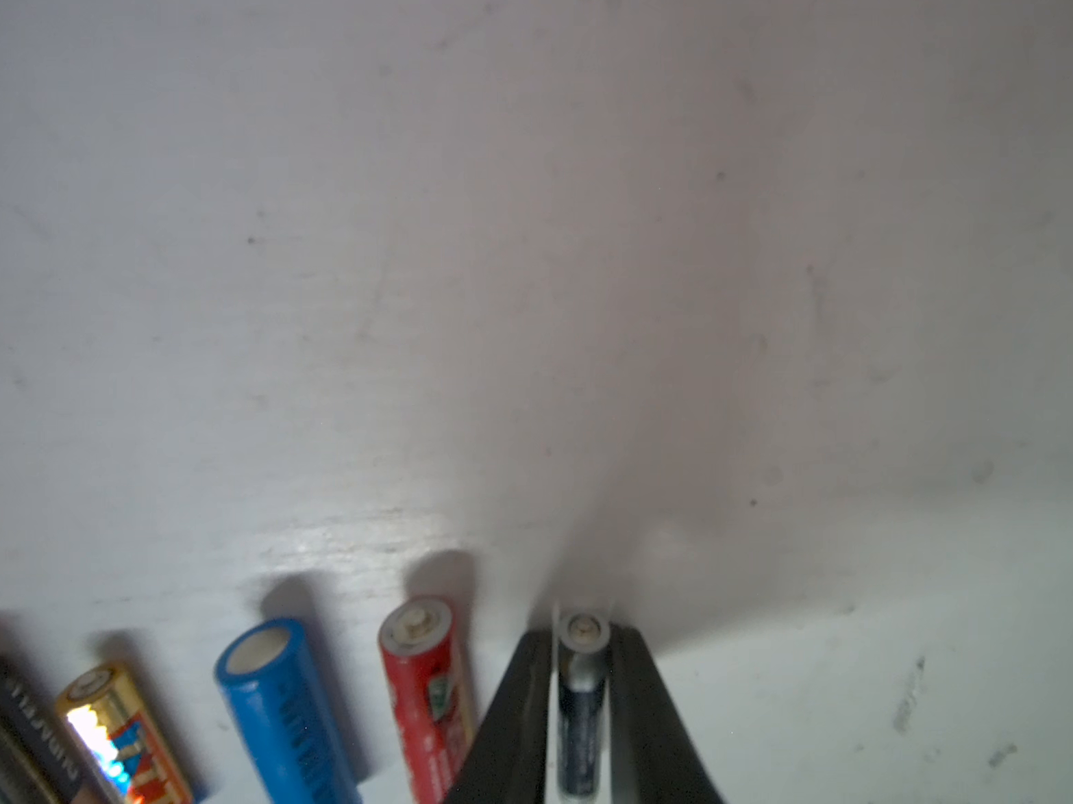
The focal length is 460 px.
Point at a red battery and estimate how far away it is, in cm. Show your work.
Location: (420, 645)
Edge pixels: (392, 708), (468, 693)
Apparent size = sqrt((468 - 392)^2 + (708 - 693)^2) = 77 px
Actual size ≈ 1.3 cm
Depth = focal length * actual size / apparent size = 460 * 1.3 / 77 = 7.8 cm
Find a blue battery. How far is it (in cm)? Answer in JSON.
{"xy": [265, 671], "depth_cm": 7.8}
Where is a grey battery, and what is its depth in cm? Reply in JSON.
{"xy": [584, 628], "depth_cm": 8.5}
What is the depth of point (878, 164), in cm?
6.7
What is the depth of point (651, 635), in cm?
9.3
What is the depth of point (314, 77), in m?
0.060
